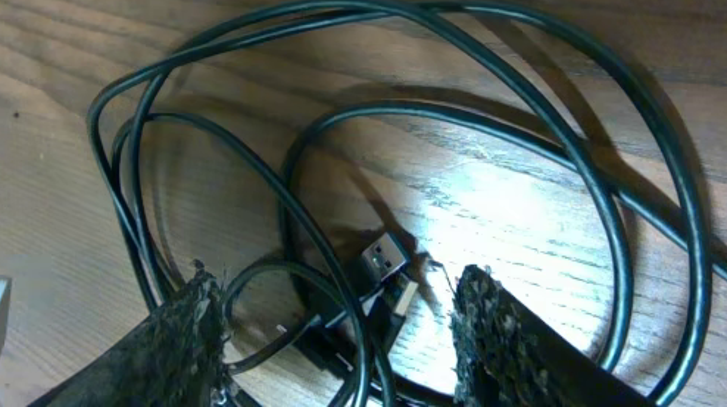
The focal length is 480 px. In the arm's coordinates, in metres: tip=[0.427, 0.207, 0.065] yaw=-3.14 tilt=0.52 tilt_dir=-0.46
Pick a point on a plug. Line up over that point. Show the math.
Plug: pixel (377, 263)
Where the gripper would land: (432, 206)
Offset right in the picture ≈ -0.016 m
Offset up in the picture ≈ -0.022 m
Picture right, in the arm's axes = (cos(yaw), sin(yaw)) = (cos(-3.14), sin(-3.14)) = (-1.000, -0.002)
Picture up, in the arm's axes = (-sin(yaw), cos(yaw)) = (0.002, -1.000)
Move = offset right × picture right + offset up × picture up = -0.016 × (-1.000, -0.002) + (-0.022) × (0.002, -1.000) = (0.016, 0.022) m
Goal = tip + move = (0.427, 0.207) + (0.016, 0.022) = (0.443, 0.229) m
Distance to move = √(0.016² + 0.022²) = 0.027 m
Lined up to begin with (within 0.02 m)? 0.027 ≥ 0.02, so no
